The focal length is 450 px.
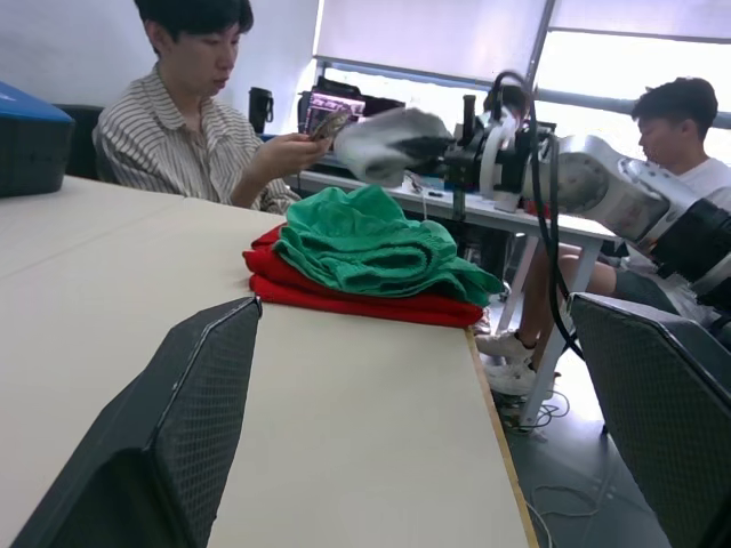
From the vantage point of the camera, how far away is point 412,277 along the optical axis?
0.419 m

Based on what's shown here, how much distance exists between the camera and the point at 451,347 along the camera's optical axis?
0.388 m

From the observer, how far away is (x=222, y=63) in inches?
32.89

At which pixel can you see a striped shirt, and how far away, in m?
(189, 137), 0.897 m

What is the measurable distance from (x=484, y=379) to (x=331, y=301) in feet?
0.498

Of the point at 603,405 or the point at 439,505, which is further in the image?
the point at 439,505

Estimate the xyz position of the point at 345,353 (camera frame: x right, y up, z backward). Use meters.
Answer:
(-0.015, -0.062, -0.346)

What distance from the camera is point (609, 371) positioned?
8.6 centimetres

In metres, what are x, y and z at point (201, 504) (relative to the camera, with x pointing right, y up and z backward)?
(-0.024, -0.034, -0.066)

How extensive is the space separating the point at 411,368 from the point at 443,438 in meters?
0.078

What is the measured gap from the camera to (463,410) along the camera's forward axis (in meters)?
0.305

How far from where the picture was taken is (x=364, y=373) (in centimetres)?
32.3

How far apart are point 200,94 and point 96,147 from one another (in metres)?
0.215

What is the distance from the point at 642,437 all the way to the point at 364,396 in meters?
0.233

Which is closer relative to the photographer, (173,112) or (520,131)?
(520,131)

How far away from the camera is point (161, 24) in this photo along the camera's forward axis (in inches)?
30.89

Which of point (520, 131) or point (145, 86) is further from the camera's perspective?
point (145, 86)

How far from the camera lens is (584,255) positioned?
3.770 feet
